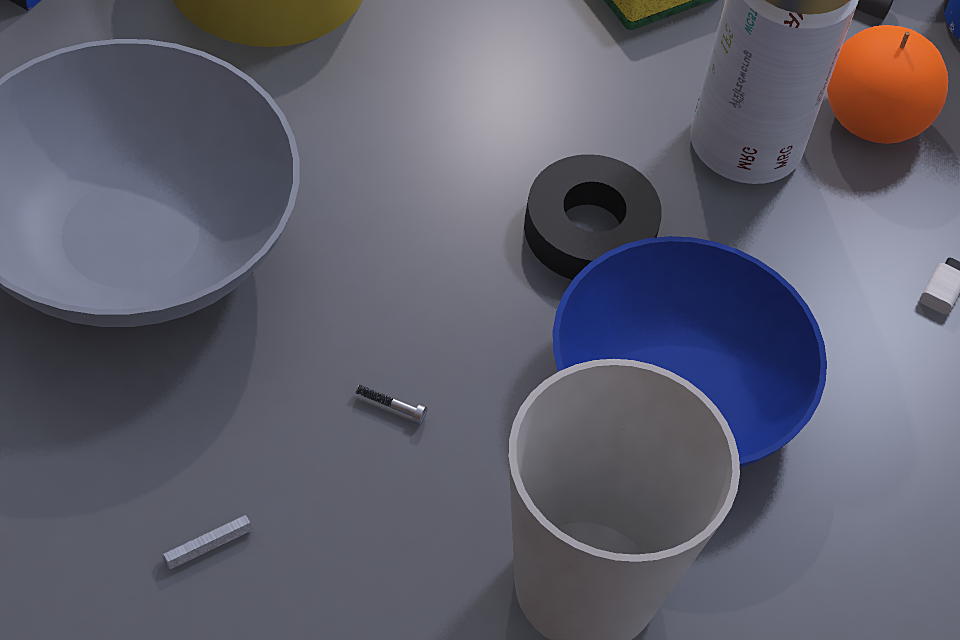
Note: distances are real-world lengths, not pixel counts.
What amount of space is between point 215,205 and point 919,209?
364 mm

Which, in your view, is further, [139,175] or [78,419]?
[139,175]

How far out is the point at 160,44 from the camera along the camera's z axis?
0.89 metres

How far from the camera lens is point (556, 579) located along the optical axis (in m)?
0.72

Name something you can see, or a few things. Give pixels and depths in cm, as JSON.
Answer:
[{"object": "plug", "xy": [942, 287], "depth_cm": 90.2}, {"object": "bolt", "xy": [394, 403], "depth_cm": 84.0}]

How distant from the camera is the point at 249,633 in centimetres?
77.7

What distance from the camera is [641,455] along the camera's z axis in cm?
77.3

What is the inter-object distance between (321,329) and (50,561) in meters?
0.17

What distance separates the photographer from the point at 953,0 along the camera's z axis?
1.00 m

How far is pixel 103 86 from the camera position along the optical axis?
2.956 ft

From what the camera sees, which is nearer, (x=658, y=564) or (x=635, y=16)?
(x=658, y=564)

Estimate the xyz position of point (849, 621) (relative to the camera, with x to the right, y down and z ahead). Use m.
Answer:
(0.165, 0.135, 0.804)

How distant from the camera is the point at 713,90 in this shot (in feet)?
2.96

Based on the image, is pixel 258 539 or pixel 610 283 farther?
pixel 610 283

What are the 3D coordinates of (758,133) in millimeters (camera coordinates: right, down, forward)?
(139, -93, 902)

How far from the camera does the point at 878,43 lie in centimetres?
92.9

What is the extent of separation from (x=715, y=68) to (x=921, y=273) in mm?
150

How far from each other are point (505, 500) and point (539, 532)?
126 mm
